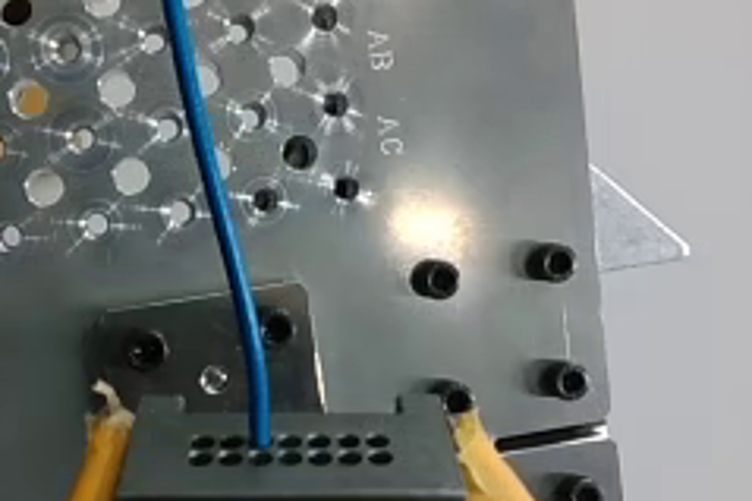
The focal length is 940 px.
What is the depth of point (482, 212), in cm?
23.3
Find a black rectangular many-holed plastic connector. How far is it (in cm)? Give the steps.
Location: (357, 486)
Endpoints: (124, 472), (460, 472)
Span in pixels = 460 − 124 = 336 px
True span ≈ 4.0 cm
Distance from the camera = focal length × true span / span in pixels = 940 × 4.0 / 336 = 11.2 cm
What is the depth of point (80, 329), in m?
0.223
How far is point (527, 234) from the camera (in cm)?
23.5
